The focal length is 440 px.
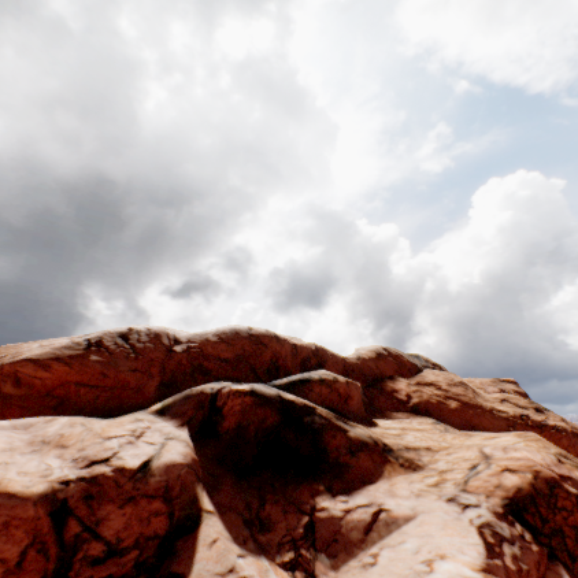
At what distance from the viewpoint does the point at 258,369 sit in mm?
27105

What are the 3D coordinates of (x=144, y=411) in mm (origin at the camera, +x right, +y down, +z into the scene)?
(-7065, 6191, 21907)

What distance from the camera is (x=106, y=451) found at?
1678cm

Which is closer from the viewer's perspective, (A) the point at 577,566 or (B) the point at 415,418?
(A) the point at 577,566

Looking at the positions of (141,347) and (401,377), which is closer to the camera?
(141,347)

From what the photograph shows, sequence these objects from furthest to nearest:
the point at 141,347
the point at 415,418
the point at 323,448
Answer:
the point at 415,418, the point at 141,347, the point at 323,448

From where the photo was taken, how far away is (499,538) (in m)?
14.1

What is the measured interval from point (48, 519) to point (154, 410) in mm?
8234

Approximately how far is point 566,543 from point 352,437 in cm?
896

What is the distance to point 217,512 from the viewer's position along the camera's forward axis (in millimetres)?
15638

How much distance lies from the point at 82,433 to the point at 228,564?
332 inches

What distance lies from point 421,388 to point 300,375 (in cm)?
1150

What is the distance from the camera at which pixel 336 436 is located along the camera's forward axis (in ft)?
67.2

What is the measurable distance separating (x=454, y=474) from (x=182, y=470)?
11.4 m

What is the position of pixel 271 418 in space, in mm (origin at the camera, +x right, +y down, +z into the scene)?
(-752, 6145, 20391)

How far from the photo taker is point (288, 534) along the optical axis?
15386 mm

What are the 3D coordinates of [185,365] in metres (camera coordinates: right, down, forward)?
(-6.02, 4.65, 26.03)

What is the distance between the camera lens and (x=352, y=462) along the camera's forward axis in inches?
775

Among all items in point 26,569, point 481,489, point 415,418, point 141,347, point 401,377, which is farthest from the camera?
point 401,377

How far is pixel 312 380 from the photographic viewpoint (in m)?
25.0

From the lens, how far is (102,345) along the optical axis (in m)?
25.5

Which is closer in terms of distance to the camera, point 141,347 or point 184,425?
point 184,425

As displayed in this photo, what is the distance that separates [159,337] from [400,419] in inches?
634
